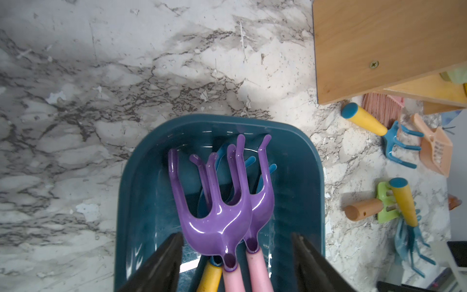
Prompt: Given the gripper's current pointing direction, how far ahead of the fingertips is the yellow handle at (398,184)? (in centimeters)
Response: 17.4

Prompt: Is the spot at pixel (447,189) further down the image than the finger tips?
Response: no

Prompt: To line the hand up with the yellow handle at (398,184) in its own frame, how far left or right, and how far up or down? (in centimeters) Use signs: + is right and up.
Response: [+29.4, -9.8]

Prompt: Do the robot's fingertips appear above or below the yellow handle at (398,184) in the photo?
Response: below

